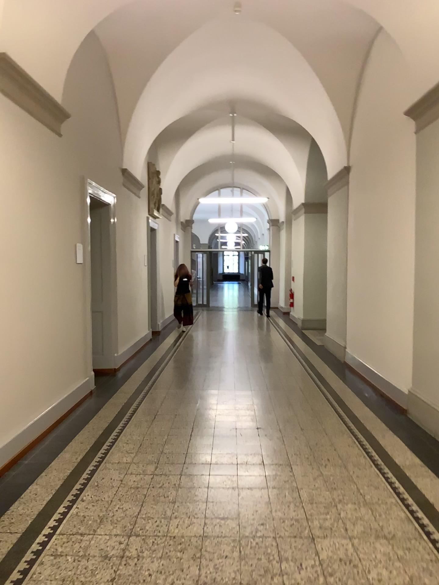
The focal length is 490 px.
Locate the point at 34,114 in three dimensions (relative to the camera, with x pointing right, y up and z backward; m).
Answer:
(-1.56, 1.48, -4.09)

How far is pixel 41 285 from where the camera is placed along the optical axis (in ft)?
14.1

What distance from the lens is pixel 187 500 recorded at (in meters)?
3.09

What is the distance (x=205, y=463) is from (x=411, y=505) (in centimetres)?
144

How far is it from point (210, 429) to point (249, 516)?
1.55 metres

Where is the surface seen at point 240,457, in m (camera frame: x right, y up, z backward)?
(0.15, -1.29, -3.79)

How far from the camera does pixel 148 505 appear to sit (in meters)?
3.03

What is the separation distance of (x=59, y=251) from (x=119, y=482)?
240 centimetres

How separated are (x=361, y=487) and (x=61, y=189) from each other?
3789 mm

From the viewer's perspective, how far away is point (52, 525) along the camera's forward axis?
2779 millimetres

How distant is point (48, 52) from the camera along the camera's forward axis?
4.43 meters

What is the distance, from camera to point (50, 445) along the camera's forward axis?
396 centimetres

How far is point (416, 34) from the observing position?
457 cm

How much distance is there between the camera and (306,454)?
12.6 ft

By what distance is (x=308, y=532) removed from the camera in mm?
2719

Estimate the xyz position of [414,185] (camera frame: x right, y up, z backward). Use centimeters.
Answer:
(183, 100, -464)
